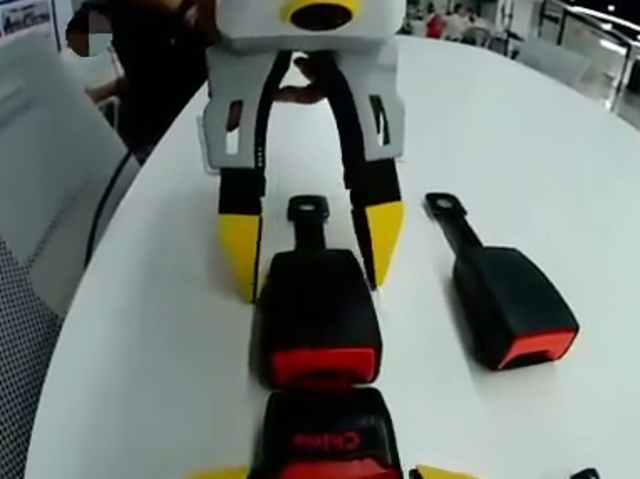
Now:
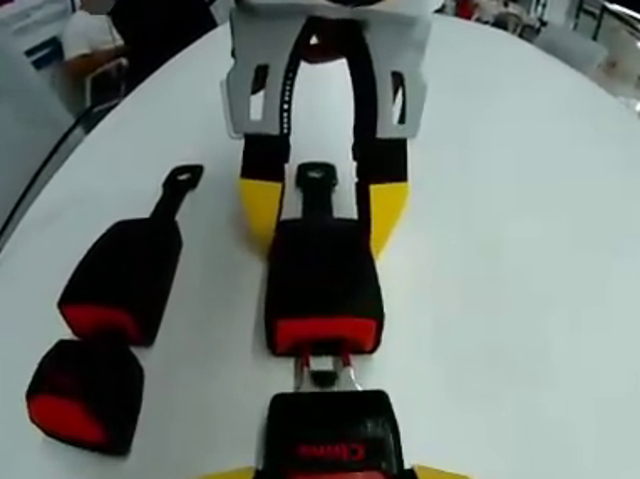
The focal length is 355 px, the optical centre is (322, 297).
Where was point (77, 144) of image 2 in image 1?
[140, 171]
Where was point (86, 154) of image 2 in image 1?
[160, 181]
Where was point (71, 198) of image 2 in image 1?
[167, 227]
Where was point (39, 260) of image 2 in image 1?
[153, 297]
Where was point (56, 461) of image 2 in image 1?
out of view
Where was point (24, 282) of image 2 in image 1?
[139, 323]
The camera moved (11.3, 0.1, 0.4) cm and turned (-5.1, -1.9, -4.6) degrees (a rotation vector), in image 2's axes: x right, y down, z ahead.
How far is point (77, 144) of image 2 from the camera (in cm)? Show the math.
In image 1: (140, 171)
Lens distortion: too large to triangulate
Depth ~ 30.9 cm
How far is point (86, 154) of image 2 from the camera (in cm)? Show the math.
In image 1: (160, 181)
Lens distortion: too large to triangulate
Depth ~ 29.0 cm
